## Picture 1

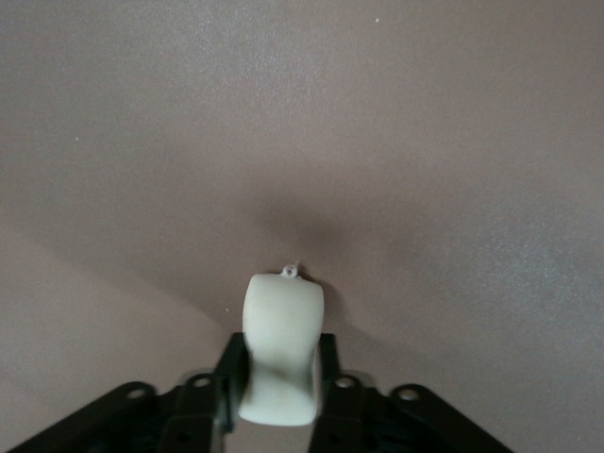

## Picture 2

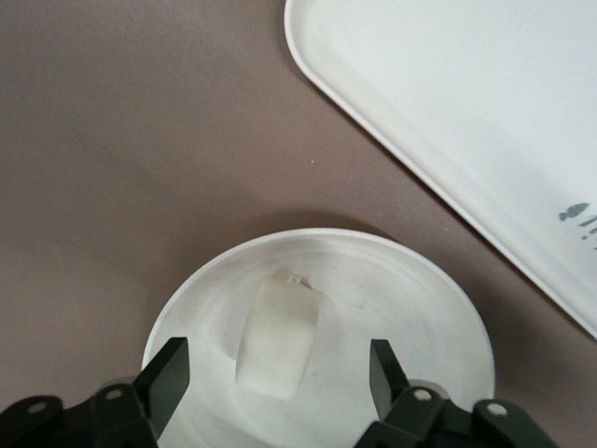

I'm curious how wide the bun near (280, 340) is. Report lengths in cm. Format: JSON {"result_cm": 3.4}
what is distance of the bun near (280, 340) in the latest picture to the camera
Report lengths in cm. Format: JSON {"result_cm": 17.0}
